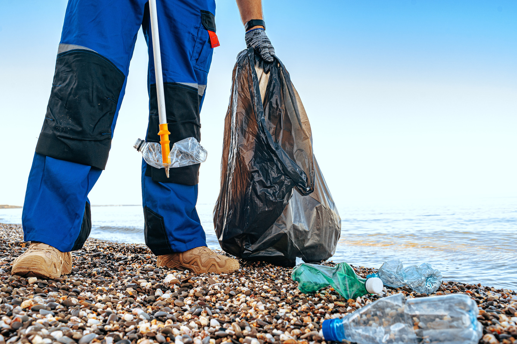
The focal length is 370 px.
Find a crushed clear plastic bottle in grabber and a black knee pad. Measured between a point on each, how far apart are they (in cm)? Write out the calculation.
Crushed clear plastic bottle in grabber: at (175, 155), depth ~ 114.7 cm
Black knee pad: at (81, 108), depth ~ 100.7 cm
Gap in the image plane ~ 25.6 cm
Depth gap = 114.7 - 100.7 = 14.0 cm
Distance = sqrt(gap in the image plane**2 + depth gap**2) = sqrt(25.6**2 + 14.0**2) = 29.2 cm
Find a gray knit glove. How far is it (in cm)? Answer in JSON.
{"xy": [260, 43], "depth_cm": 126.8}
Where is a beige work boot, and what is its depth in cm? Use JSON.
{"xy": [198, 261], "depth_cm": 115.2}
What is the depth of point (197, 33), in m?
1.215
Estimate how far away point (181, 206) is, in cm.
116.8
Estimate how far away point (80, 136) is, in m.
0.999
